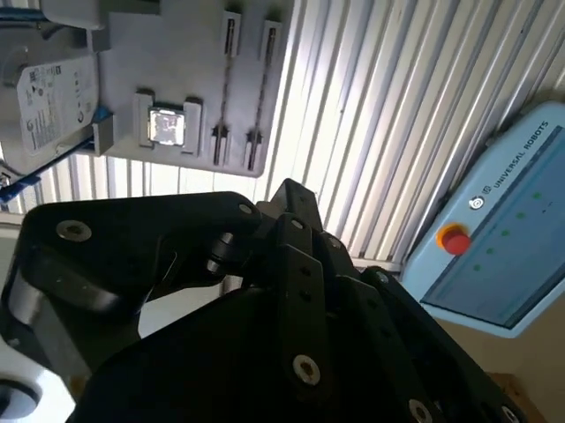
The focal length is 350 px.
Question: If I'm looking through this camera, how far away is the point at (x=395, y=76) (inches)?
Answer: approx. 13.9 inches

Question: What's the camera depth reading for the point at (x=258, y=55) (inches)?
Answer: approx. 12.9 inches

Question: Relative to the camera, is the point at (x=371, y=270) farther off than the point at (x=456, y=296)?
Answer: no

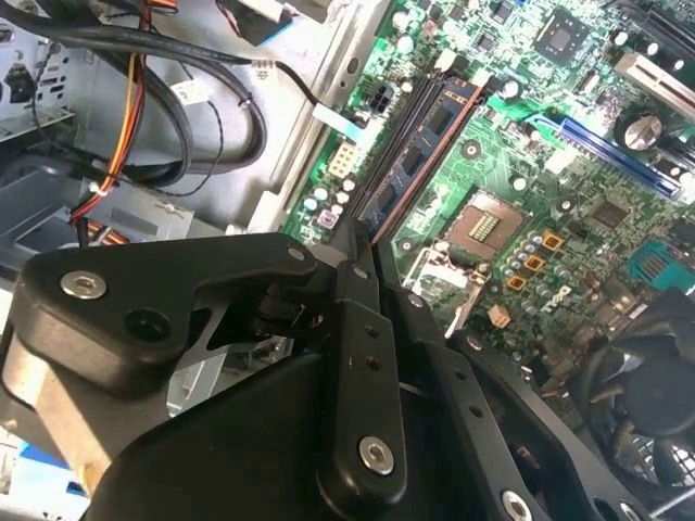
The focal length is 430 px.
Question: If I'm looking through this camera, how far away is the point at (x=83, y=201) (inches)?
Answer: approx. 9.2 inches

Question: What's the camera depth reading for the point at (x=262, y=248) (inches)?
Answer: approx. 4.2 inches

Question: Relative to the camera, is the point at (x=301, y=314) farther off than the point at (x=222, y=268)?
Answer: yes

